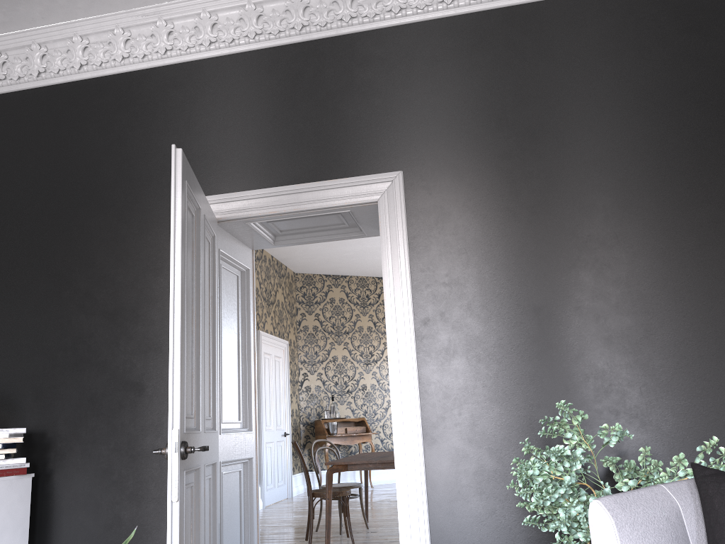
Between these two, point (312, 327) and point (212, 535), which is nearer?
point (212, 535)

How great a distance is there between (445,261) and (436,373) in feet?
2.12

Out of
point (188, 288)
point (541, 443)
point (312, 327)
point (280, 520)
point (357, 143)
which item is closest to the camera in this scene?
point (188, 288)

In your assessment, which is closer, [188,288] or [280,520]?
[188,288]

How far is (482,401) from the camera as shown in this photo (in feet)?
11.2

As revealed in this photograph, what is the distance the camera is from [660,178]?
11.4 ft

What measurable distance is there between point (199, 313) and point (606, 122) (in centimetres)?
251

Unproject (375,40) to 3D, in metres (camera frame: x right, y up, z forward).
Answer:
(0.08, 1.56, 4.01)

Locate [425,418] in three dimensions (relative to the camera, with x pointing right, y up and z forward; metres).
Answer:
(0.35, -0.74, 3.46)

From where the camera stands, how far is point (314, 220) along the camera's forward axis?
13.8 feet

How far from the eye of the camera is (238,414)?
419 centimetres

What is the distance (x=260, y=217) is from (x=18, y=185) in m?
1.78

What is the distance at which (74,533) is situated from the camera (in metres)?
3.73

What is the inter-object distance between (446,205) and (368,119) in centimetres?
75

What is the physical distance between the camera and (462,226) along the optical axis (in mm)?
3647

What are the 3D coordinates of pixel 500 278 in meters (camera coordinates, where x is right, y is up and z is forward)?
(0.78, 0.04, 3.54)

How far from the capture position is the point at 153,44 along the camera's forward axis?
4273mm

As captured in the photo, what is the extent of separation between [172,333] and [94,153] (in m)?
2.12

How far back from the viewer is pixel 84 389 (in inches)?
154

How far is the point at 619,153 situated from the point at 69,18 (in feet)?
12.2

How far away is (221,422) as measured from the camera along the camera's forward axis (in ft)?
12.5

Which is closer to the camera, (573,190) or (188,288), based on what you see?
(188,288)

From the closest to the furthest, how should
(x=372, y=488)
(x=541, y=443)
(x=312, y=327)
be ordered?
(x=541, y=443)
(x=372, y=488)
(x=312, y=327)
